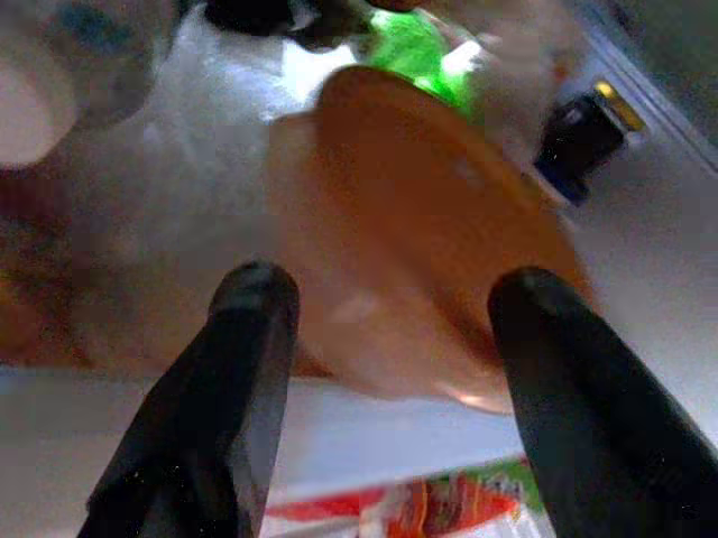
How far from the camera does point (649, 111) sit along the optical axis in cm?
45.7

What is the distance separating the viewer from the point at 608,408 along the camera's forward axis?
61mm

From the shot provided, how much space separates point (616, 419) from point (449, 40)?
0.380 meters

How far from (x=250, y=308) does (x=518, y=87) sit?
38.4 cm

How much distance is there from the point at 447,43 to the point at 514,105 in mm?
79

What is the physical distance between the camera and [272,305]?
0.268ft

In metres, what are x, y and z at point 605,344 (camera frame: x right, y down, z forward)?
(0.038, 0.012, 0.070)

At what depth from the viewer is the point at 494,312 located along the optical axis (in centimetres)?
10.4

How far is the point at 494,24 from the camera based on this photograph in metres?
0.357

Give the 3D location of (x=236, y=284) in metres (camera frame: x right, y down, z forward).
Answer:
(-0.025, 0.003, 0.090)

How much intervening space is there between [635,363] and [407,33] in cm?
35.9

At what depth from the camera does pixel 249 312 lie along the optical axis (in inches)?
3.05

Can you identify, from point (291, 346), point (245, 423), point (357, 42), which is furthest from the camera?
point (357, 42)

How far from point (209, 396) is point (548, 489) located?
5.7 centimetres

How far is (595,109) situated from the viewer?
1.503 ft

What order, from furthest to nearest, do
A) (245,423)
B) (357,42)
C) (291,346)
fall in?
(357,42), (291,346), (245,423)

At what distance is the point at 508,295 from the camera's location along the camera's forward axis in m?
0.096

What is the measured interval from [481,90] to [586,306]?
1.137 feet

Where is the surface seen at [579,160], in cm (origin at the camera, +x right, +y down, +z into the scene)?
(22.5, -11.0, 47.3)

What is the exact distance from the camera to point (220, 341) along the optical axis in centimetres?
7.0

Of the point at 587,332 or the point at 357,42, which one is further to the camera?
the point at 357,42

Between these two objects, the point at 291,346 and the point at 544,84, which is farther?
the point at 544,84
